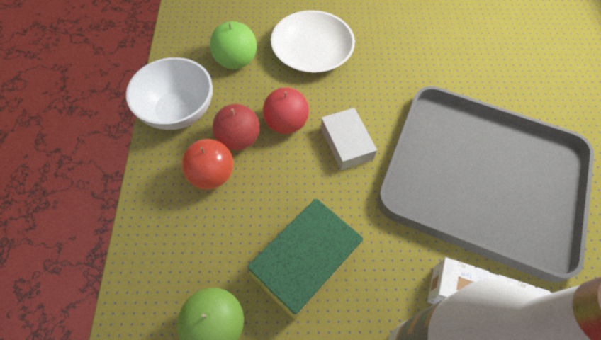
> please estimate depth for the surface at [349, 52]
59.6 centimetres.
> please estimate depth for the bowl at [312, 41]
63.0 centimetres.
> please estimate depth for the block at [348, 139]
52.4 centimetres.
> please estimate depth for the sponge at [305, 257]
43.6 centimetres.
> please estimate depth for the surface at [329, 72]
60.7 centimetres.
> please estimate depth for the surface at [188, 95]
57.6 centimetres.
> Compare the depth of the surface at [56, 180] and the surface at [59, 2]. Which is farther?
The surface at [59, 2].
